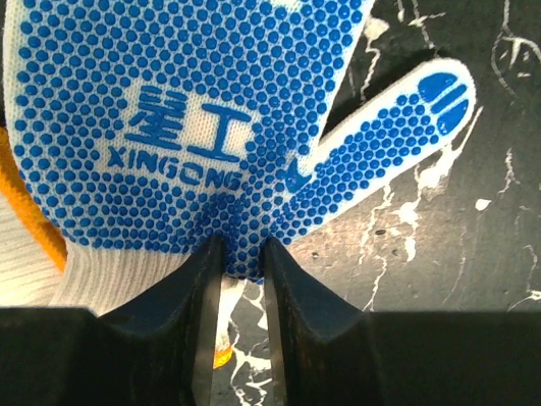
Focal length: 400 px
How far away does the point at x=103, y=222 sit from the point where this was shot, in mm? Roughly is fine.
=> 130
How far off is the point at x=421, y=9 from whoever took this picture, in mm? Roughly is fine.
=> 132
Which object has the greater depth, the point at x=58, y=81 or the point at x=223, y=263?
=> point at x=223, y=263
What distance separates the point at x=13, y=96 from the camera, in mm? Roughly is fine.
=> 111
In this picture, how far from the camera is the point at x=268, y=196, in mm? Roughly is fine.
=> 138
